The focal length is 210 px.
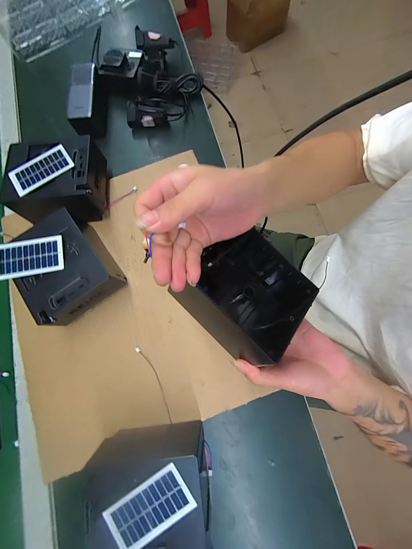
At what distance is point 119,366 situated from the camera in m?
0.335

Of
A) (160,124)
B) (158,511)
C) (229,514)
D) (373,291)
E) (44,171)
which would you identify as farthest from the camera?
(160,124)

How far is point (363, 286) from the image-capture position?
40.0 cm

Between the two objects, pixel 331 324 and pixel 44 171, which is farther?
pixel 331 324

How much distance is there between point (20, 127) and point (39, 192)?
0.253m

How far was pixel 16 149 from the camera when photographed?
0.352 m

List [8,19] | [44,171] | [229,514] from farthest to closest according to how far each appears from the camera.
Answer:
1. [8,19]
2. [44,171]
3. [229,514]

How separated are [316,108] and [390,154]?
178.5 cm

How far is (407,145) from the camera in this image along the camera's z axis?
25.4cm

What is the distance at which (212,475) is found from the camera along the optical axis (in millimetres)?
304

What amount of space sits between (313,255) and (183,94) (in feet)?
1.511

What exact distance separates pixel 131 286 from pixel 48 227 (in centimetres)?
14.8

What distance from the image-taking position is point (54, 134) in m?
0.463

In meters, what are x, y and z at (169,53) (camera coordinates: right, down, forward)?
(-0.079, -0.482, 0.461)

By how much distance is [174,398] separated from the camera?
32.5 cm

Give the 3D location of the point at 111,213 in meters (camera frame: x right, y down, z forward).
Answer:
(-0.177, -0.114, 0.396)

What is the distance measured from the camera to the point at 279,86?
59.45 inches

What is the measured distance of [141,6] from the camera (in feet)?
1.718

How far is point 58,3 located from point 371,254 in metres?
0.923

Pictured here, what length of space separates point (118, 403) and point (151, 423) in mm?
58

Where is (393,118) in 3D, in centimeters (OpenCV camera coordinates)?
(23.9, -19.8, 26.8)

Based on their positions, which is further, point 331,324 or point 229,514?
point 331,324

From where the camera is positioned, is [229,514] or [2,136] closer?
[229,514]
